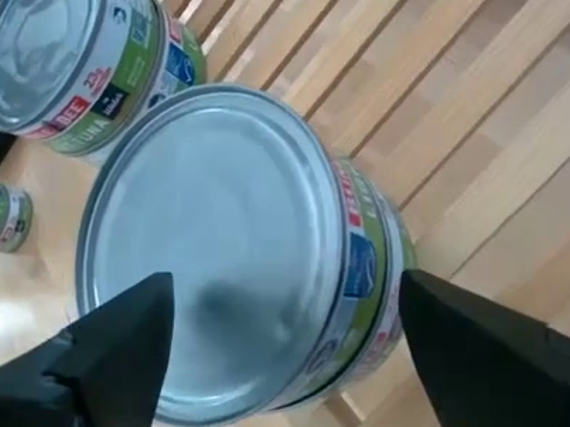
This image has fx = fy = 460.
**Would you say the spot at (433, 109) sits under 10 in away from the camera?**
Yes

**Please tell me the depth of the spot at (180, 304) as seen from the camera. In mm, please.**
126 mm

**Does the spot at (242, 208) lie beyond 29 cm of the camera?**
No

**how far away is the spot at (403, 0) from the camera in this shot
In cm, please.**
19 cm

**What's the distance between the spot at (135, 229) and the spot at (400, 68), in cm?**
12 cm

